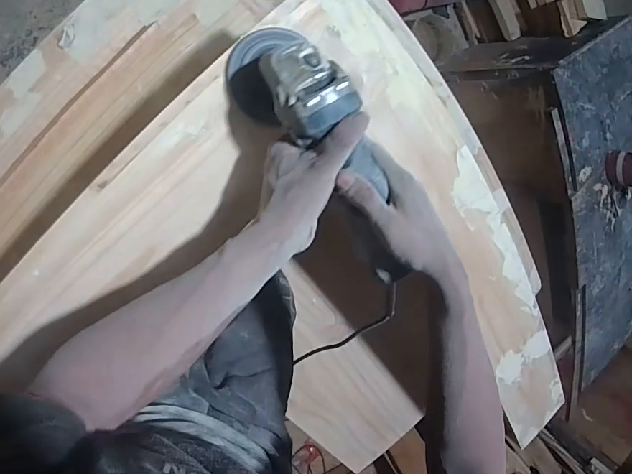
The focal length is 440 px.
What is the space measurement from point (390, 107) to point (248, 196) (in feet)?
0.685

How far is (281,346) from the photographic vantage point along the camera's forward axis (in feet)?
2.312

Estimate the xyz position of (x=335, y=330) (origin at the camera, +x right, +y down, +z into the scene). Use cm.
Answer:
(4.8, 20.1, 95.1)

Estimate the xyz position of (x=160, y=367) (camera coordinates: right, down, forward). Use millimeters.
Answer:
(-124, 108, 334)

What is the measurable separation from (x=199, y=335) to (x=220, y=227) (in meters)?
0.154

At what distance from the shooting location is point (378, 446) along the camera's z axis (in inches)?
42.19

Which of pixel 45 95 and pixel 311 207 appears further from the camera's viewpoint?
pixel 45 95

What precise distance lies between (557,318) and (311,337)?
4.782 feet

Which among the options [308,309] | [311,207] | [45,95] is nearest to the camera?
[311,207]

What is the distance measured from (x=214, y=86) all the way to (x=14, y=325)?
1.157ft

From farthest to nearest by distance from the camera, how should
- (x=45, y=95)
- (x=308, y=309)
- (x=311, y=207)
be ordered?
(x=308, y=309)
(x=45, y=95)
(x=311, y=207)

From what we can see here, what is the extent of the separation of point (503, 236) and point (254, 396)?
1.475 feet

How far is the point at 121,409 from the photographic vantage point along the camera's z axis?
12.49 inches

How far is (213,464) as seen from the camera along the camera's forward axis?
0.336m

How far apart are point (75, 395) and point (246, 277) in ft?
0.582

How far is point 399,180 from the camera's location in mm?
422

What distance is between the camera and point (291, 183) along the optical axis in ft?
1.284

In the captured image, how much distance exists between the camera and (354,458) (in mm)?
1076

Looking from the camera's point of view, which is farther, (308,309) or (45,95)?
(308,309)

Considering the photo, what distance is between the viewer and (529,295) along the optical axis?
712 mm

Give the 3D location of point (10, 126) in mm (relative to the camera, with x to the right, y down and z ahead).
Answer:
(-488, -193, 581)

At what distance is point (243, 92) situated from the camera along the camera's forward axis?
0.451m
